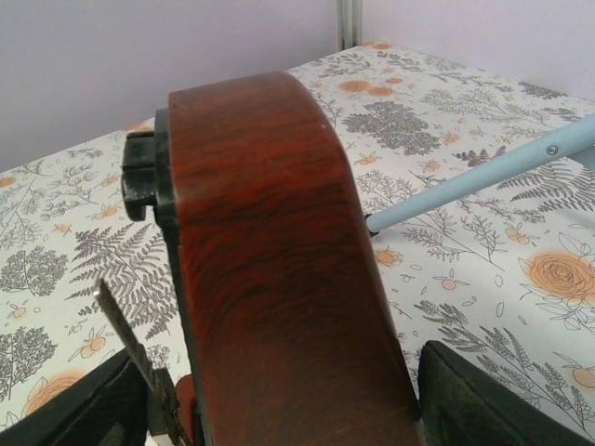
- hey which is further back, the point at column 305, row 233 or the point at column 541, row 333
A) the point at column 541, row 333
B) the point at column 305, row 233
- A
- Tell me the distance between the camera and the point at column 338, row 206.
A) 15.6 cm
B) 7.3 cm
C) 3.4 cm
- B
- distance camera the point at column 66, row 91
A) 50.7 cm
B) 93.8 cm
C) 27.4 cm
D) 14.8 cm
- A
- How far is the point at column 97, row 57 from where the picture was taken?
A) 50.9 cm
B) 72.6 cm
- A
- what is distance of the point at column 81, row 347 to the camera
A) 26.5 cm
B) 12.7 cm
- A
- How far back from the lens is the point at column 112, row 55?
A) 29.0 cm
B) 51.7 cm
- B
